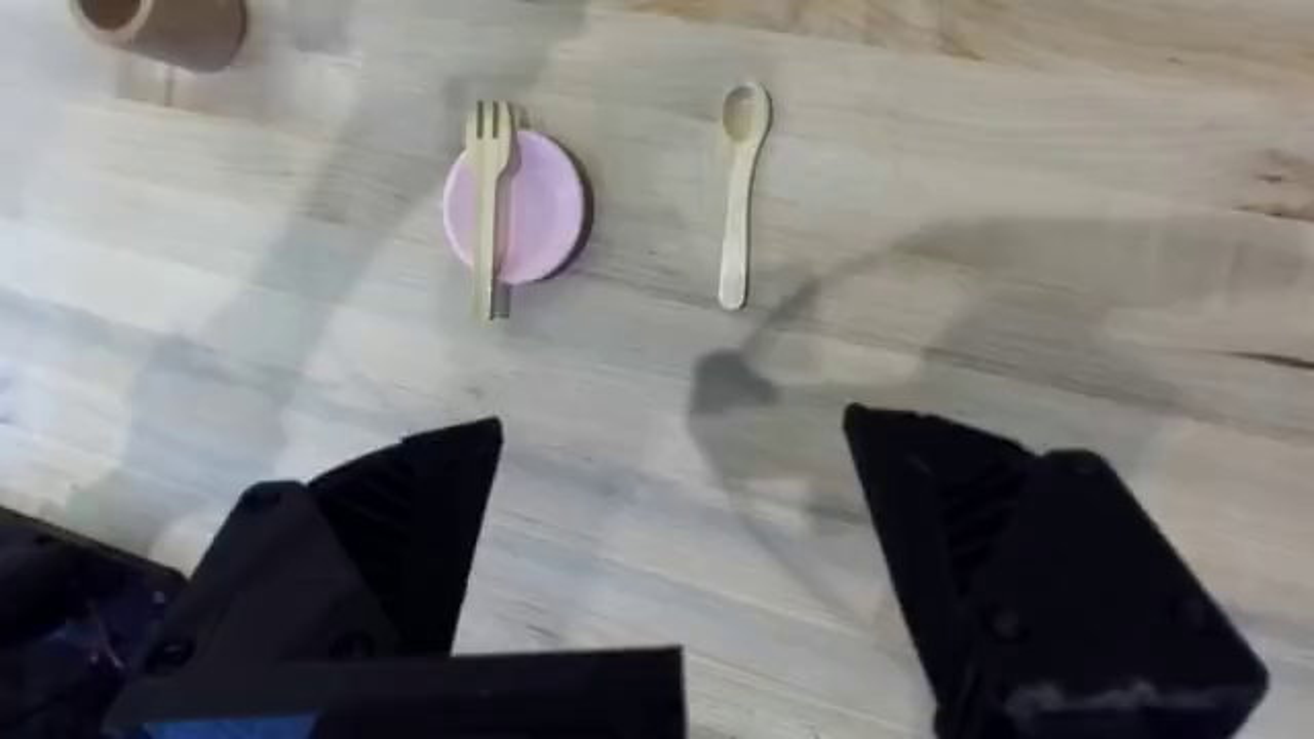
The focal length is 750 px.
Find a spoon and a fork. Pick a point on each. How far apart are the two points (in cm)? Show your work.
Spoon: at (746, 113), depth ≈ 36.4 cm
Fork: at (489, 124), depth ≈ 40.0 cm
Gap in the image plane ≈ 13.3 cm
Depth gap = 40.0 - 36.4 = 3.6 cm
Distance = √(gap in the image plane² + depth gap²) = √(13.3² + 3.6²) = 13.8 cm
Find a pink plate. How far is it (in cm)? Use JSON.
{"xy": [545, 218], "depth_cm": 39.3}
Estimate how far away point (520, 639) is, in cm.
43.0
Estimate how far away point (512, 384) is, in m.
0.414
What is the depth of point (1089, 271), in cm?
33.6
